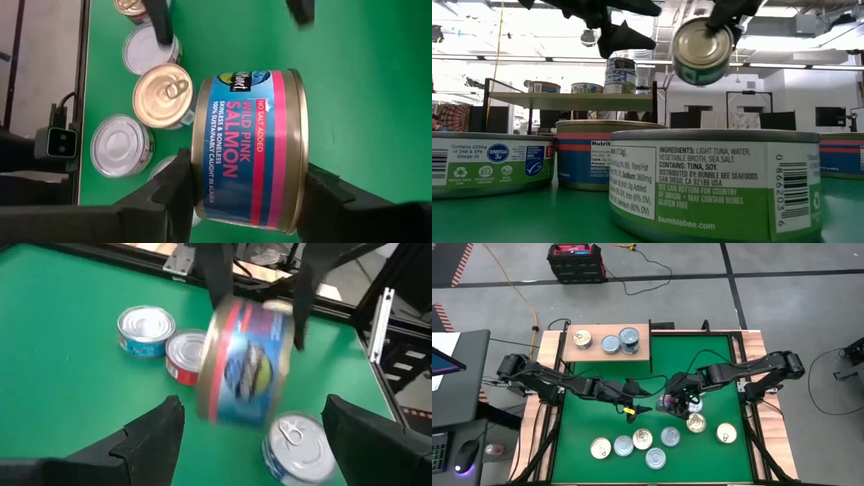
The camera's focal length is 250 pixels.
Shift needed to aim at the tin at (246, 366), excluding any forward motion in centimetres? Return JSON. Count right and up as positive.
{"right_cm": -0.1, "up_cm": 0.7}
